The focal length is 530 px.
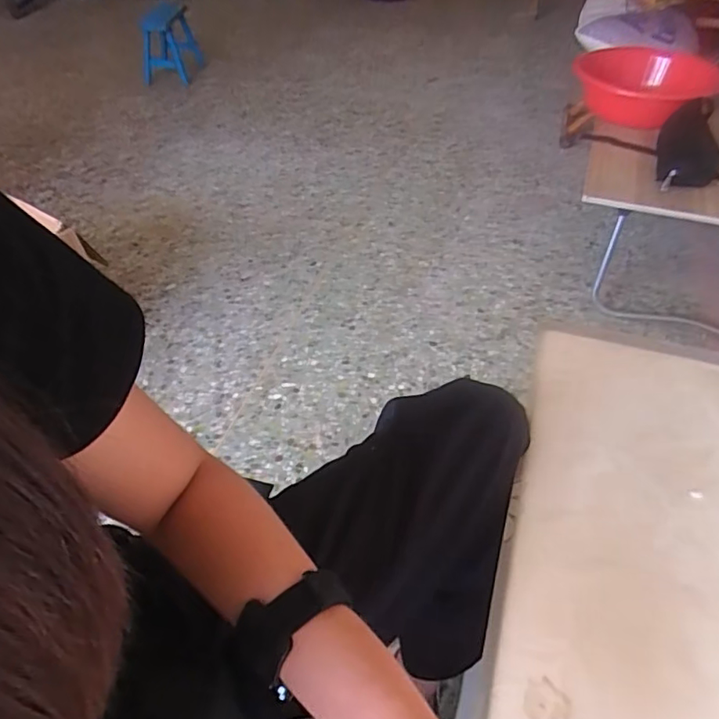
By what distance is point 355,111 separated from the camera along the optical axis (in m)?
2.169

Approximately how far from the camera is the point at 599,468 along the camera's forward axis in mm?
496

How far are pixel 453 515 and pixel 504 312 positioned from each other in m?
0.893

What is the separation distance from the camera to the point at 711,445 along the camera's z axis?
0.516m

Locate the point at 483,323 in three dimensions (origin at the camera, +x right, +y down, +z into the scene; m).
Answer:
(0.286, -0.084, 1.233)

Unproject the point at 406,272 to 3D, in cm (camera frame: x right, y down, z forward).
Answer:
(12.1, -22.7, 138.3)

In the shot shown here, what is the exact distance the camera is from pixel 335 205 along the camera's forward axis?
1602mm

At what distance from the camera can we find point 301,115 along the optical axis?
217.6 cm

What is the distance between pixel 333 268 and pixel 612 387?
0.924 m

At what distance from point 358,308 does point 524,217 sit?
63.3cm

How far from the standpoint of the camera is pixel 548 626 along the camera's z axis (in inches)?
16.07

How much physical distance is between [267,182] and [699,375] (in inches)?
57.28

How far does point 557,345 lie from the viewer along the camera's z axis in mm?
599

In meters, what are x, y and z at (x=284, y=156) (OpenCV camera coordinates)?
(-0.273, -0.741, 1.914)

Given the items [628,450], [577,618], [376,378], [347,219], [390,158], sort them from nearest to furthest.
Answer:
1. [577,618]
2. [628,450]
3. [376,378]
4. [347,219]
5. [390,158]

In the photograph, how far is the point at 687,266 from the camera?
1.370m

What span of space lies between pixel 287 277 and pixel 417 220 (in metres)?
0.439

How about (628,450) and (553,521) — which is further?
(628,450)

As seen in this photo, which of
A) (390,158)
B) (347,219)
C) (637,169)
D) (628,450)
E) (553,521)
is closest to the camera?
(553,521)

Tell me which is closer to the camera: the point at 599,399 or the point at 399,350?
the point at 599,399

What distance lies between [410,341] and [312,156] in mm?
986

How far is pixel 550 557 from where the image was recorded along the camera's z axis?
1.442ft

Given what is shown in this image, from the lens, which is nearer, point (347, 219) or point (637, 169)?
point (637, 169)
